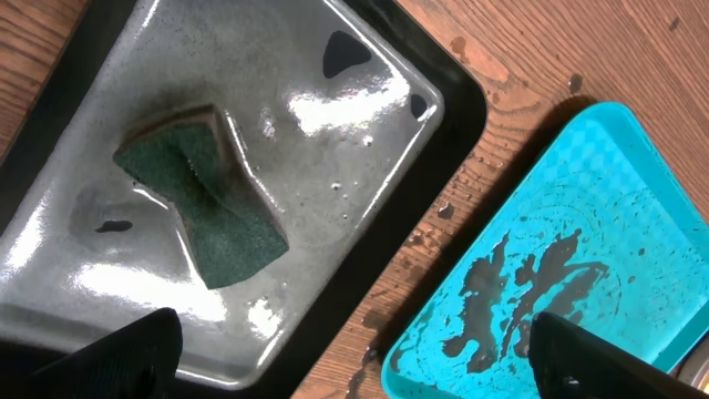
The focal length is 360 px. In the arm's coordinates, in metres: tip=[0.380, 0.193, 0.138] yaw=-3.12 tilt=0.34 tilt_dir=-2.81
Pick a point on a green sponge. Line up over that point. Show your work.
Green sponge: at (205, 205)
Going straight down, the gripper lands at: (281, 179)
Offset right in the image ~ -0.042 m
Offset up in the image ~ -0.002 m
Image right, in the arm's axes = (cos(yaw), sin(yaw)) = (cos(-3.12), sin(-3.12)) = (-1.000, -0.022)
Image up, in the arm's axes = (-sin(yaw), cos(yaw)) = (0.022, -1.000)
Move = offset right * image right + offset up * image up = -0.042 * (-1.000, -0.022) + (-0.002) * (0.022, -1.000) = (0.042, 0.003) m
New position = tip + move = (0.380, 0.193) + (0.042, 0.003) = (0.422, 0.196) m
Length of the move = sqrt(0.042**2 + 0.003**2) = 0.042 m
Lined up already (within 0.02 m)? 0.042 >= 0.02, so no
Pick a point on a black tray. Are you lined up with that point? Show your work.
Black tray: at (444, 144)
Going straight down, the gripper lands at: (281, 179)
Offset right in the image ~ 0.100 m
Offset up in the image ~ 0.019 m
Image right, in the arm's axes = (cos(yaw), sin(yaw)) = (cos(-3.12), sin(-3.12)) = (-1.000, -0.022)
Image up, in the arm's axes = (-sin(yaw), cos(yaw)) = (0.022, -1.000)
Move = offset right * image right + offset up * image up = 0.100 * (-1.000, -0.022) + 0.019 * (0.022, -1.000) = (-0.100, -0.021) m
New position = tip + move = (0.380, 0.193) + (-0.100, -0.021) = (0.280, 0.172) m
Length of the move = sqrt((-0.100)**2 + (-0.021)**2) = 0.102 m
Lined up (within 0.02 m)? 0.102 >= 0.02, so no
